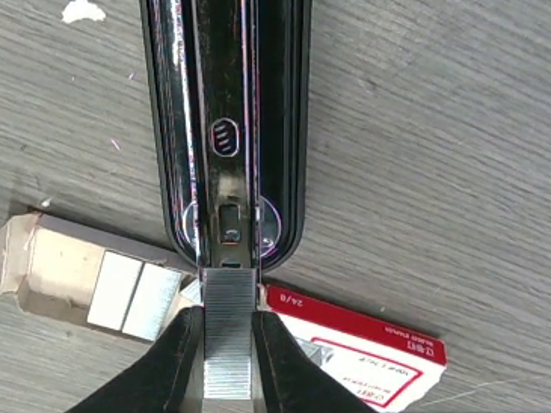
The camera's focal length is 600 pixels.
When you look at this photo, can you tell me which of the two, the staples near [231, 311] or the stapler near [222, 62], is positioned farther away from the camera that took it? Reply in plain English. Of the pair the staples near [231, 311] and the stapler near [222, 62], the one farther out is the staples.
The spot at [67, 275] — depth? In cm, please. Reply in plain English. Measured from the camera, the spot at [67, 275] is 18.9 centimetres away.
I'm trying to figure out if the spot at [203, 17] or the spot at [382, 226] is closer to the camera. Which? Reply in plain English. Comparing the spot at [203, 17] and the spot at [382, 226], the smaller distance from the camera belongs to the spot at [203, 17].
depth of the spot at [515, 401]
In cm, please. Reply in plain English. The spot at [515, 401] sits 23.7 centimetres from the camera.
Estimate the camera's range to the spot at [352, 327]. In cm, please. Reply in plain English. The photo places the spot at [352, 327] at a depth of 19.7 centimetres.
Quick sanity check: the spot at [376, 9] more than 7.5 centimetres out from the camera? True or false? true
Report the depth value at the spot at [424, 68]. In cm, please. Reply in plain English. The spot at [424, 68] sits 15.5 centimetres from the camera.
